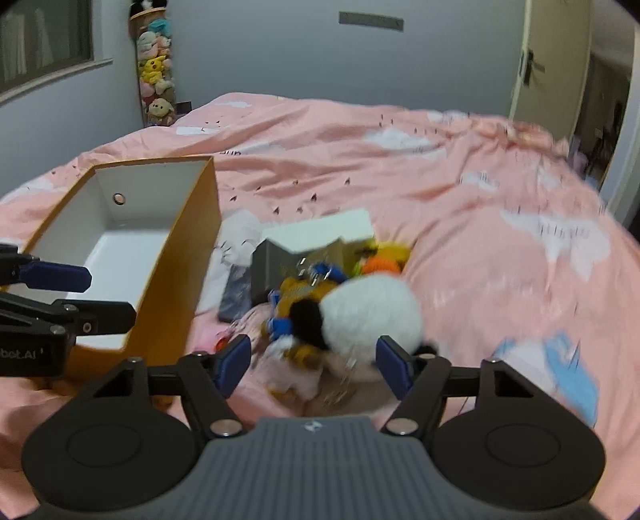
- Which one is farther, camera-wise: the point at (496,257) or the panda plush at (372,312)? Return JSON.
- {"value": "point at (496,257)"}
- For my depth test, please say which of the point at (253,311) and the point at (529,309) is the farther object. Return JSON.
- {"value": "point at (253,311)"}
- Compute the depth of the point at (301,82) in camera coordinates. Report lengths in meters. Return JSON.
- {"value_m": 1.769}
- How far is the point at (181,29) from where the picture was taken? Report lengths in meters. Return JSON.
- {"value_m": 1.449}
